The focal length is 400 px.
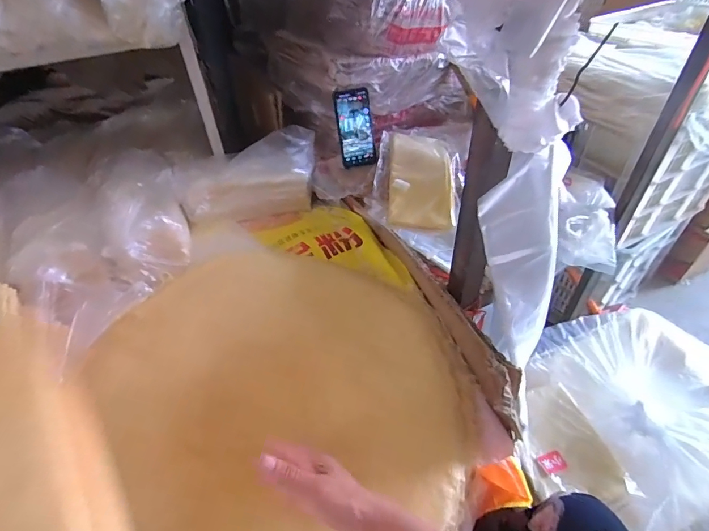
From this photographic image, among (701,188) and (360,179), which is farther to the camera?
(701,188)

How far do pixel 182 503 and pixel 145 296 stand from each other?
1.243 feet

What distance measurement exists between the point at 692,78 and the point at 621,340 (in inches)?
20.91

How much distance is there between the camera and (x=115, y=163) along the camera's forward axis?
0.807m

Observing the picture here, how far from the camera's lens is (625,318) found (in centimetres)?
91.5

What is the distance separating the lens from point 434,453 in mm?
507

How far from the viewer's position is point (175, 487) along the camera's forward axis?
467 millimetres

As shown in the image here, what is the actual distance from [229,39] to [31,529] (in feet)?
4.503

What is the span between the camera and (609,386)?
0.775 meters

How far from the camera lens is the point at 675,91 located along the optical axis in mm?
591

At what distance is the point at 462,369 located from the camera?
1.944 ft

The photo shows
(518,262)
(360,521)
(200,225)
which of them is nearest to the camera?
(360,521)

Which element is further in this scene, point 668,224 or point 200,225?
point 668,224

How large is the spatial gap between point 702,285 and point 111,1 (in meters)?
1.870

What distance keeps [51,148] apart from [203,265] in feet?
2.051

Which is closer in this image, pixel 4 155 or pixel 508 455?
pixel 508 455

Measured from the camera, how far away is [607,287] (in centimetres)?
117.3

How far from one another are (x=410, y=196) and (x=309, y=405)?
0.410m

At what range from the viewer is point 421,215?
28.52 inches

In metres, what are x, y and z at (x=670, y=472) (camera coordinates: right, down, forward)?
(0.518, 0.341, 0.665)

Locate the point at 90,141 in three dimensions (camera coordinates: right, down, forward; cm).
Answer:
(-67.6, -31.7, 100.3)

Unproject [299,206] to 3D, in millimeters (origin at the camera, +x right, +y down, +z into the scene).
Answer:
(-123, -130, 878)

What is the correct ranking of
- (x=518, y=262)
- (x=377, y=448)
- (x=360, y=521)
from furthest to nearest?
1. (x=377, y=448)
2. (x=518, y=262)
3. (x=360, y=521)
